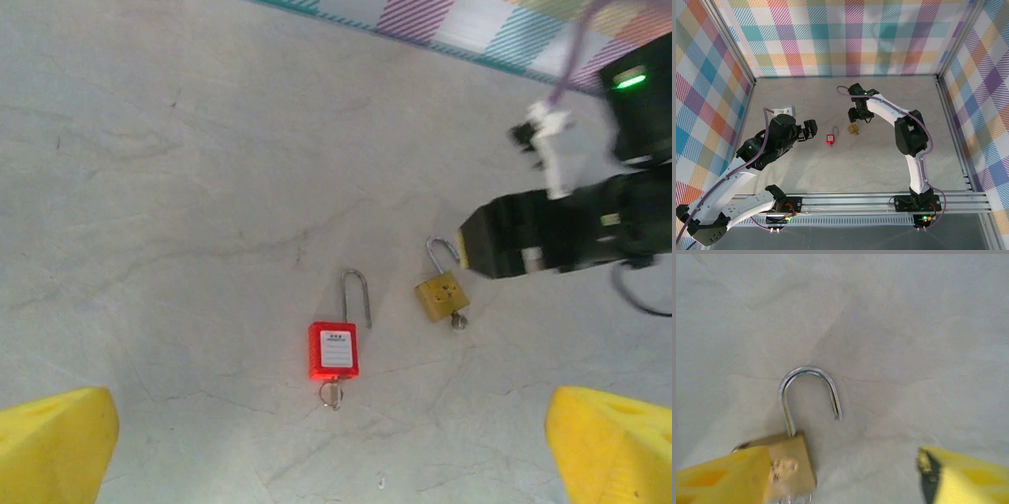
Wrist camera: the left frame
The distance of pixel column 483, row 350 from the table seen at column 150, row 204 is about 35 cm.
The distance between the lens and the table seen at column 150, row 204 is 38 cm.
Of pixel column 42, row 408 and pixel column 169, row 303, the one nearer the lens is pixel column 42, row 408.
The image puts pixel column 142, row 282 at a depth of 35 cm.
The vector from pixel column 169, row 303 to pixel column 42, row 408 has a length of 28 cm.
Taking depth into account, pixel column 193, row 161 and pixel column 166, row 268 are 11 cm apart.
